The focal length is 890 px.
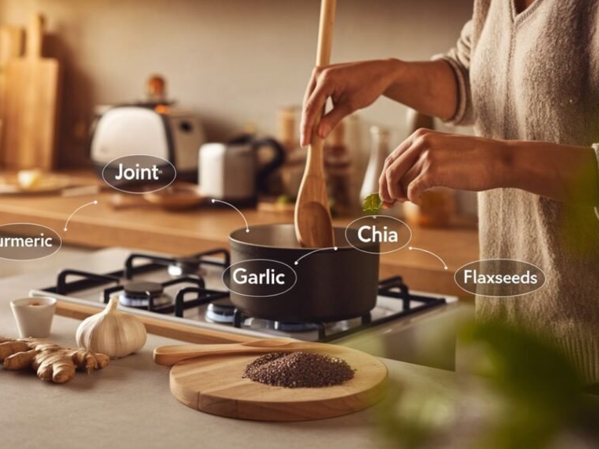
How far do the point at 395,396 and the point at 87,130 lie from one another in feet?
10.1

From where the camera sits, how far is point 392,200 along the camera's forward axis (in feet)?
3.50

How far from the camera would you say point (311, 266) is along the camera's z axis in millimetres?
1174

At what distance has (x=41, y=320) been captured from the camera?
1210 mm

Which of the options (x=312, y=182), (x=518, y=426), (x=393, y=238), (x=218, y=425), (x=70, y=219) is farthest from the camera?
(x=70, y=219)

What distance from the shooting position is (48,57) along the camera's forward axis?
336 cm

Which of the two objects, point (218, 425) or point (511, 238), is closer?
point (218, 425)

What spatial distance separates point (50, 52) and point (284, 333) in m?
2.42

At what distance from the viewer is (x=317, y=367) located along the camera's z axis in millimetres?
1007

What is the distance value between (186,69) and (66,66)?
0.56m

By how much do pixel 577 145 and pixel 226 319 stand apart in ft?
1.81

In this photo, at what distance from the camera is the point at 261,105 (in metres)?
2.94

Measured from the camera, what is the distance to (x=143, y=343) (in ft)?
3.80

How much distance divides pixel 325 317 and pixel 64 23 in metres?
2.45

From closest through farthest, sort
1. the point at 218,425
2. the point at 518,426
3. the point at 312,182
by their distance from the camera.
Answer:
the point at 518,426, the point at 218,425, the point at 312,182

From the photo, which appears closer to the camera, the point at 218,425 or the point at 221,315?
the point at 218,425

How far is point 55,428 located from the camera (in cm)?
88

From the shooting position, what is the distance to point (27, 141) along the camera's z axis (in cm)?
328

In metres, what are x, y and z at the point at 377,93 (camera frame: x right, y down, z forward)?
(0.12, -0.20, 1.38)

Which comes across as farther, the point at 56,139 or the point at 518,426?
the point at 56,139

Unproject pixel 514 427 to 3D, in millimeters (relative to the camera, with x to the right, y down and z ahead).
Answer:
(52, 49, 217)

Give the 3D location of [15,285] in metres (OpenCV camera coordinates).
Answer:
(-0.51, 0.11, 1.58)

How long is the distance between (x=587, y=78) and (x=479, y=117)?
0.26 metres
